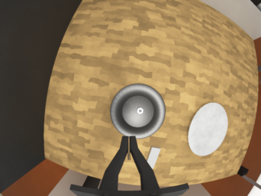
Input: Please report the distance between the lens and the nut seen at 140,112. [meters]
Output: around 0.416 m
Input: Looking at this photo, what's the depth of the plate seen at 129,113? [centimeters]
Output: around 42.5 cm
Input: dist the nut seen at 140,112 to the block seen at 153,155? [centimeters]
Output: around 18.6 cm
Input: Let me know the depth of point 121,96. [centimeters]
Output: around 41.6 cm
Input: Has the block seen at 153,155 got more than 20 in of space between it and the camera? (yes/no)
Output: no
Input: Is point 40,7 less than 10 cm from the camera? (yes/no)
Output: no
